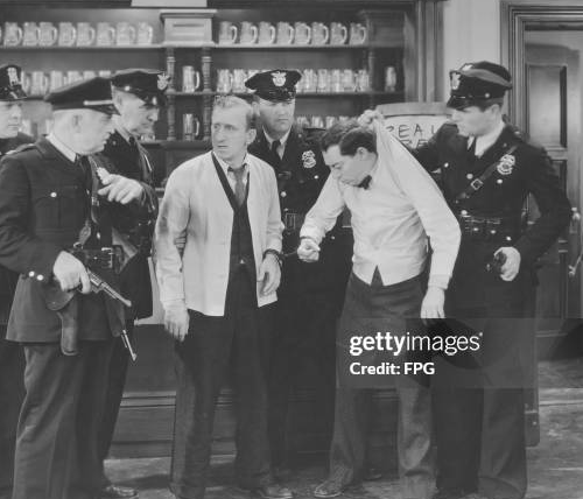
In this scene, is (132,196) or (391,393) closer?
(132,196)

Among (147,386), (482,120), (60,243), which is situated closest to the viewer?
(60,243)

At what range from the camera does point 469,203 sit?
2.73 metres

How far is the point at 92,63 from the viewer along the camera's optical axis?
565 cm

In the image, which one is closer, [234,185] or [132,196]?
[132,196]

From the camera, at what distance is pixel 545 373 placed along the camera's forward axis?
14.7ft

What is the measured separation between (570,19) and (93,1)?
234 centimetres

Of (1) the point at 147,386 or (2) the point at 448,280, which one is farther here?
(1) the point at 147,386

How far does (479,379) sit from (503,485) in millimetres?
315

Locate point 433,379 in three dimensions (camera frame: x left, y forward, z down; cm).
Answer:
(-43, 280, 39)

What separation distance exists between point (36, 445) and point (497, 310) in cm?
134

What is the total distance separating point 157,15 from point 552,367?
3130 mm

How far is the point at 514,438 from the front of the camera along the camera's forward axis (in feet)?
8.93

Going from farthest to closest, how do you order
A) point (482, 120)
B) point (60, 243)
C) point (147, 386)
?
1. point (147, 386)
2. point (482, 120)
3. point (60, 243)

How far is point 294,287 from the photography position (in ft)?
10.2

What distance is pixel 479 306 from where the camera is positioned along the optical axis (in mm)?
2721

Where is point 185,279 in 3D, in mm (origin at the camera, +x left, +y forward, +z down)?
(311, 2718, 88)

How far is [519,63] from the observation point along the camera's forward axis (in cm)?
443

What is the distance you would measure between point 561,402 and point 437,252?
174 centimetres

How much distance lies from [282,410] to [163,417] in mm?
477

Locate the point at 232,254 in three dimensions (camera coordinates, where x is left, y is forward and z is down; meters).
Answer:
(0.17, 2.74, 0.02)

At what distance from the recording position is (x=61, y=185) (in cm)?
227

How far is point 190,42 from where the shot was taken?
551 cm
